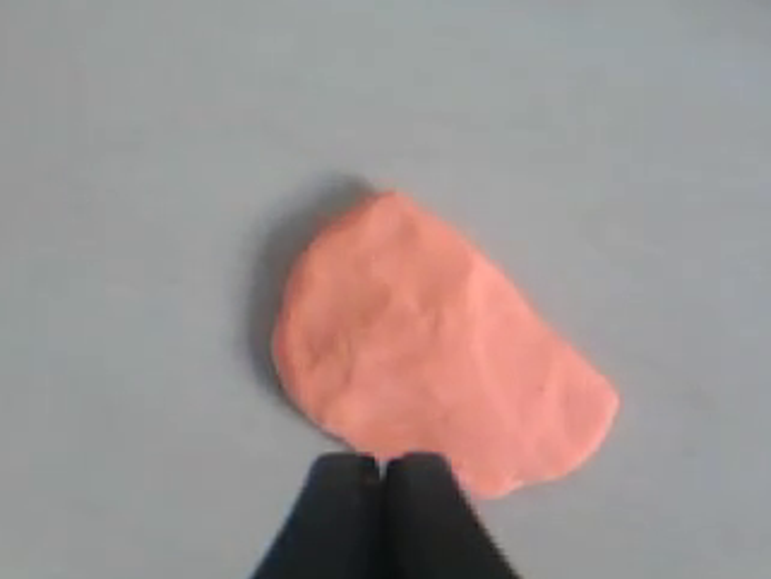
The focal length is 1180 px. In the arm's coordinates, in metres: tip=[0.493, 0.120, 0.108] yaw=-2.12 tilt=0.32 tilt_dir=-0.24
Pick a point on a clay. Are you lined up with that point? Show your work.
Clay: pixel (409, 349)
Where the gripper would land: (427, 350)
Offset right in the picture: about -0.004 m
Offset up in the picture: about 0.000 m
Picture right, in the arm's axes = (cos(yaw), sin(yaw)) = (cos(-2.12), sin(-2.12)) = (-0.522, -0.853)
Picture up, in the arm's axes = (-sin(yaw), cos(yaw)) = (0.853, -0.522)
Move = offset right * picture right + offset up * picture up = -0.004 * (-0.522, -0.853) + 0.000 * (0.853, -0.522) = (0.002, 0.003) m
Target = tip + move = (0.493, 0.120) + (0.002, 0.003) = (0.495, 0.123) m
Distance to move = sqrt(0.002^2 + 0.003^2) = 0.004 m
Lined up (within 0.02 m)? 0.004 < 0.02, so yes
